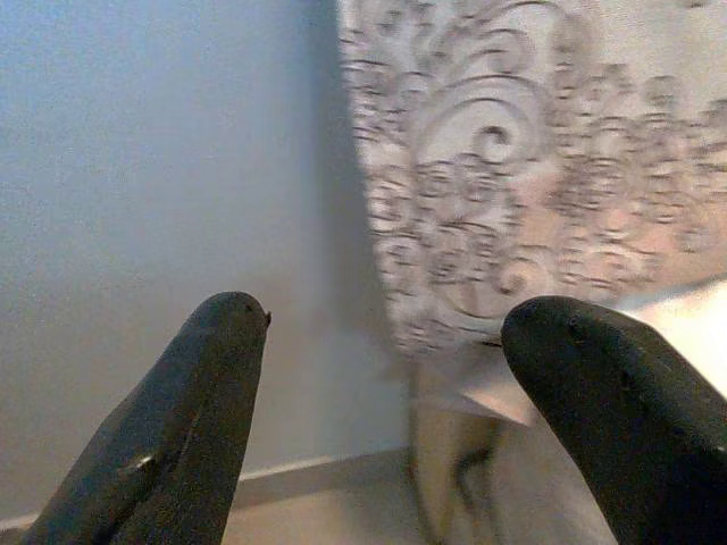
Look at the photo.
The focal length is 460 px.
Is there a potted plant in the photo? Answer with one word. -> No
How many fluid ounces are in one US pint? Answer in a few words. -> 16 US fluid ounces
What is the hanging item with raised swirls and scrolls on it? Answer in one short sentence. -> It is a piece of patterned cloth.
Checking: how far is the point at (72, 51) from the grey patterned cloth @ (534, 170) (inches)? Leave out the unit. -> 14.6
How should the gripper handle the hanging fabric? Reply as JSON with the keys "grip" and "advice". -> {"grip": "gentle pinch", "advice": "Hold it by an edge and move slowly so it does not snag or pull anything resting on it."}
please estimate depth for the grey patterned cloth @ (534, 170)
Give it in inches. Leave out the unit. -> 10.9
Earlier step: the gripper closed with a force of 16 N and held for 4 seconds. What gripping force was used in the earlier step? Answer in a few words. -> 16 N
